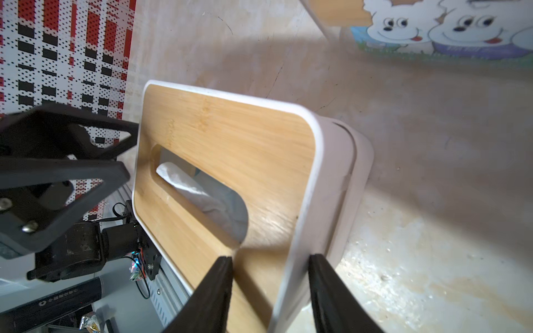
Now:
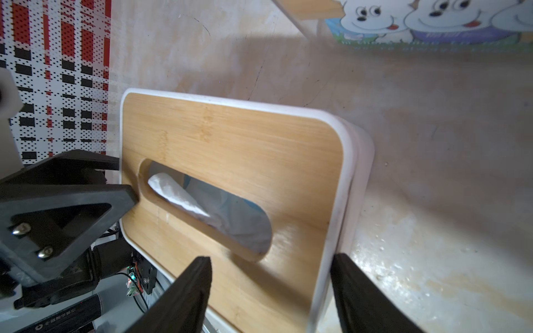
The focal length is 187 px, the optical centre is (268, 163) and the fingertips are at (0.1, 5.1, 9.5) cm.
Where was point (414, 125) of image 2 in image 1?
[428, 134]
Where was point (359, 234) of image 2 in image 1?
[367, 234]
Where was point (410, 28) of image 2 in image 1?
[433, 41]
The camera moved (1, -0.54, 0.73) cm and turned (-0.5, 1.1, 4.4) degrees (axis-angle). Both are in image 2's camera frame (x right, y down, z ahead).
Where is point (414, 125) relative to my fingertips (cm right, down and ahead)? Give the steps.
Match in image 1: (428, 134)
Lens distortion: small
Corrected for the turn = (428, 134) rotated by (0.5, -1.1, -4.4) degrees = (419, 121)
Disparity in x = 419 - 414 = 5 px, too small to triangulate
Depth: about 12.7 cm
Right of the camera: about 10.0 cm
Down from the camera: about -2.4 cm
From the fingertips = (right, down, depth) - fingertips = (10.0, -2.4, 12.7) - (0.1, 5.1, 9.5) = (9.9, -7.5, 3.2) cm
Between the fingers? no
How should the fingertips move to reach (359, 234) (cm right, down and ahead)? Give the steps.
Match in image 1: (367, 234)
Lens distortion: small
Corrected for the turn = (367, 234) rotated by (0.5, -1.1, -4.4) degrees = (367, 224)
Disparity in y = 224 - 234 = -10 px
Pixels from centre = 224 - 163 = 61 px
Depth = (focal length * move down - pixels from centre * move ahead) / disparity = (187 * (-0.54) - 61 * 0.73) / (-10) = (-100.98 - 44.53) / (-10) = -145.51 / (-10) = 14.6 cm
Right of the camera: about 7.2 cm
Down from the camera: about 5.1 cm
From the fingertips = (right, down, depth) - fingertips = (7.2, 5.1, 14.6) - (0.1, 5.1, 9.5) = (7.1, 0.0, 5.1) cm
Between the fingers? no
